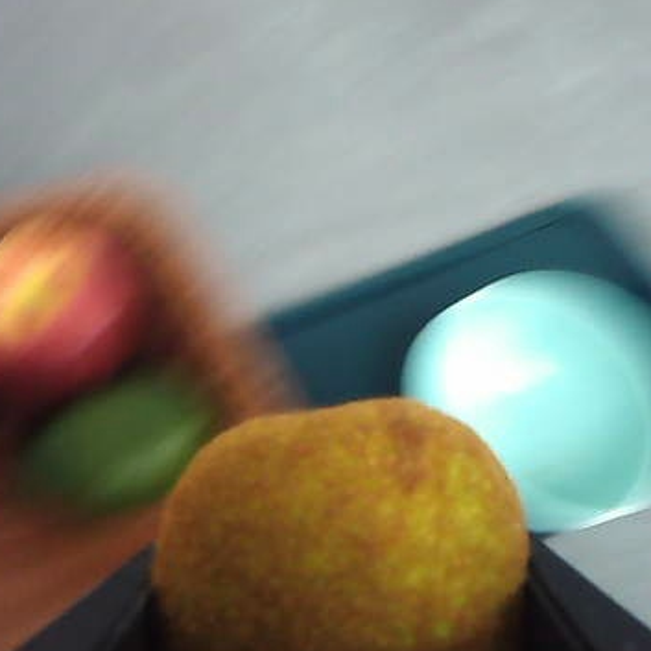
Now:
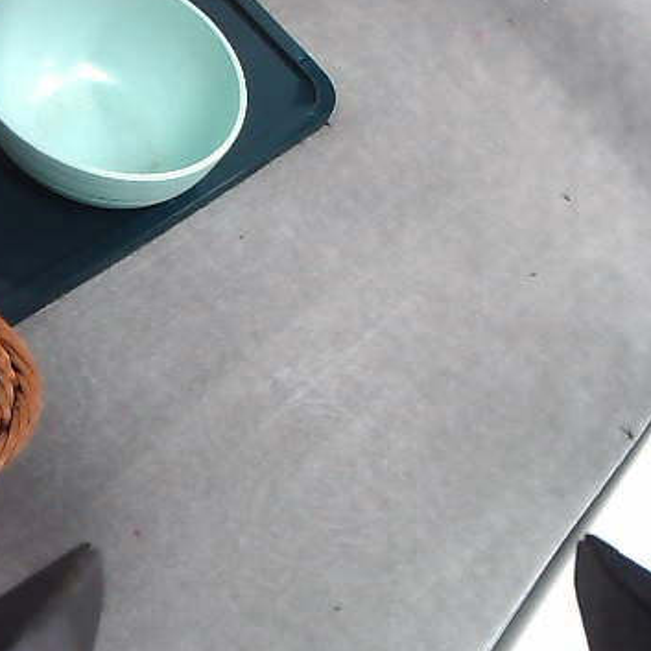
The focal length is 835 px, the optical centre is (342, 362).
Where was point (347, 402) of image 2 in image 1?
out of view
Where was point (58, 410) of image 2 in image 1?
out of view
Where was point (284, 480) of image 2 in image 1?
out of view
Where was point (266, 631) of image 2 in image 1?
out of view
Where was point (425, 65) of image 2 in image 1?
out of view
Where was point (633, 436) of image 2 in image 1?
out of view
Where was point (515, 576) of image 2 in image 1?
out of view
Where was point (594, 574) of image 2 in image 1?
on the gripper
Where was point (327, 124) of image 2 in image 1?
out of view
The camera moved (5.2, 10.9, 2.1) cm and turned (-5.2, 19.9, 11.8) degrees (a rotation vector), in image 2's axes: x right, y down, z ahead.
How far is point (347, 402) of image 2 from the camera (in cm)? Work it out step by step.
In image 1: out of view, so can't triangulate
Depth by eye ≈ 41.3 cm
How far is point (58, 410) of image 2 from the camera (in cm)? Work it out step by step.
In image 1: out of view, so can't triangulate
Depth by eye ≈ 35.6 cm
